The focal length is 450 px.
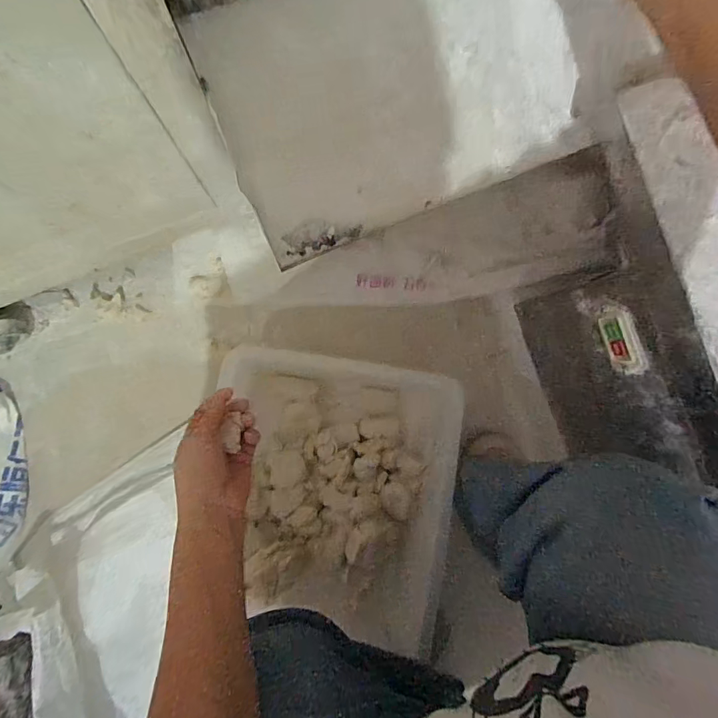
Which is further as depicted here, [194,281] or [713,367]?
[194,281]

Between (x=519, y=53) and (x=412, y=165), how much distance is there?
147 mm

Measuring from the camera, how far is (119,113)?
352 millimetres

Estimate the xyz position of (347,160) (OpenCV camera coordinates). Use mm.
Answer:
(-11, -191, 429)

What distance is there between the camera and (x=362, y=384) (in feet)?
2.281

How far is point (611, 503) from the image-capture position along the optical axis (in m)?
0.421

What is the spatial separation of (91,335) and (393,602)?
0.597 meters

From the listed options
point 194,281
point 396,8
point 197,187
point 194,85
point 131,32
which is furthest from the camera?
point 194,281

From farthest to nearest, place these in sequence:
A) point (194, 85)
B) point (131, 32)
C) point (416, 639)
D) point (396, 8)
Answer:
point (416, 639), point (396, 8), point (194, 85), point (131, 32)

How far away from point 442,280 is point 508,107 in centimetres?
30.8

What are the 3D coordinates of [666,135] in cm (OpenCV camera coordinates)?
(27.0, -19.7, 39.2)

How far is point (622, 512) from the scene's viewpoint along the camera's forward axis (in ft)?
1.351

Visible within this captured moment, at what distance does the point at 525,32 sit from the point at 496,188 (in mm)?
283

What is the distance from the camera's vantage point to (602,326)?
1.747 feet

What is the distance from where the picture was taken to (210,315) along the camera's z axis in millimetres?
691

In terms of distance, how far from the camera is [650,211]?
15.79 inches

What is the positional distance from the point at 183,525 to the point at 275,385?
11.90 inches

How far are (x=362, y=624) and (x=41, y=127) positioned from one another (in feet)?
2.170

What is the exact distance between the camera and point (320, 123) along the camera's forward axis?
1.345ft

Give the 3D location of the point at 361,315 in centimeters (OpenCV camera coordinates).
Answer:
(0.4, -7.2, 73.1)

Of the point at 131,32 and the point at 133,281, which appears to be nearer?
the point at 131,32

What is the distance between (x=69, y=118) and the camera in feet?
1.106

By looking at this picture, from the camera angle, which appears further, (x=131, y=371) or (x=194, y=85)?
(x=131, y=371)
